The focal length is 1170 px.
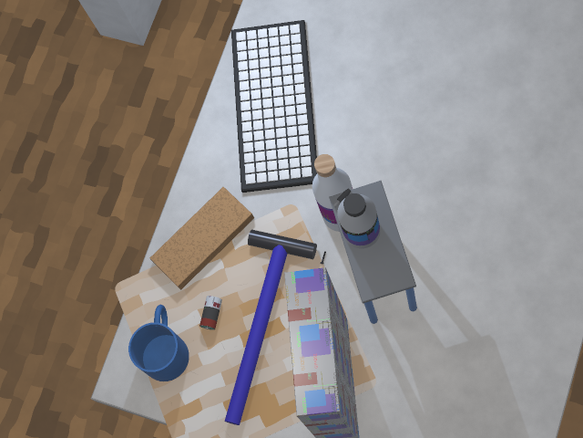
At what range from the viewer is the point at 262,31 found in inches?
79.84

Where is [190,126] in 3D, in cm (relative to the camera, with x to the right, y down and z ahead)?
(-25.5, -23.5, 296.4)

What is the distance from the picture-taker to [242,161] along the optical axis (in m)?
1.960

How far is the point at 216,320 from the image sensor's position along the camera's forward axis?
1.876m

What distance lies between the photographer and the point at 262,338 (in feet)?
6.085

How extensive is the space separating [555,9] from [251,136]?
0.557 meters

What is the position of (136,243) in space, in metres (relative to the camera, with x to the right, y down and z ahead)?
(-0.384, 0.060, 2.885)

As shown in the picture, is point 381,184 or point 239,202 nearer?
point 381,184

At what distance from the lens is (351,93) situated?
1.985 meters

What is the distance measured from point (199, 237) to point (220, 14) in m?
1.271

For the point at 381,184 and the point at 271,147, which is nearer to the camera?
the point at 381,184

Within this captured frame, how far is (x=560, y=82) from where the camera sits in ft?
6.356

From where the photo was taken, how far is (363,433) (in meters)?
1.801

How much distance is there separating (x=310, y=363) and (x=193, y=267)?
0.416 metres

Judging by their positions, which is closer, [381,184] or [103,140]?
[381,184]

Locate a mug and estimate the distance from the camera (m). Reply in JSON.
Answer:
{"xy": [158, 349], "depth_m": 1.887}

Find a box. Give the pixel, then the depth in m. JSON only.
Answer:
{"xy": [201, 237], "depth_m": 1.915}

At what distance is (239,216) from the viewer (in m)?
1.918

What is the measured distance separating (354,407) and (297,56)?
613 millimetres
